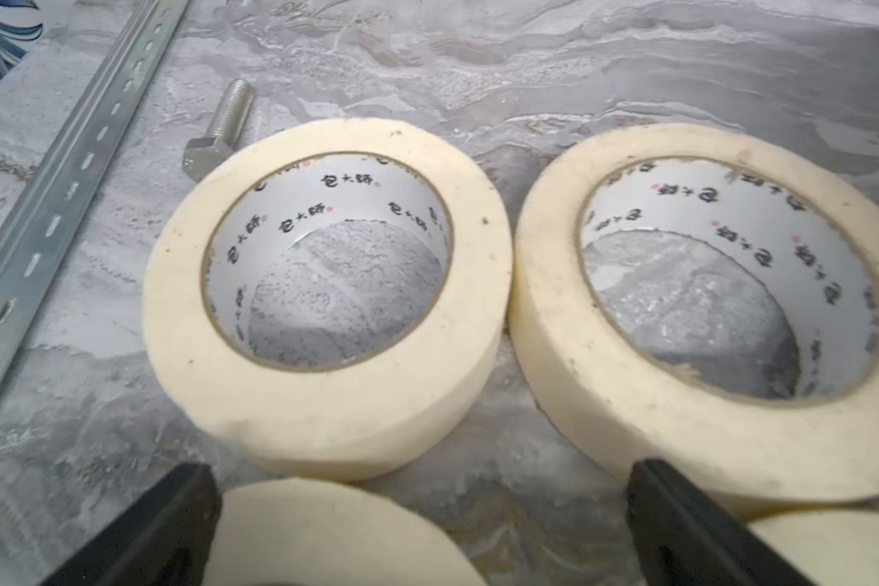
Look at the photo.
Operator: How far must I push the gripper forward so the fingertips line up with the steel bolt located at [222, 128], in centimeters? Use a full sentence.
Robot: In the pointing direction, the distance still to close between the jaws and the steel bolt located at [222, 128] is 16 cm.
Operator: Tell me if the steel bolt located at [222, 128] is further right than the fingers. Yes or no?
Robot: No.
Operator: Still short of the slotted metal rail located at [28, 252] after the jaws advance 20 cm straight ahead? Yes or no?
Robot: No.
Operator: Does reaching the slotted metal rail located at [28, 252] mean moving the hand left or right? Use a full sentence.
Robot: With the gripper as reference, the slotted metal rail located at [28, 252] sits to the left.
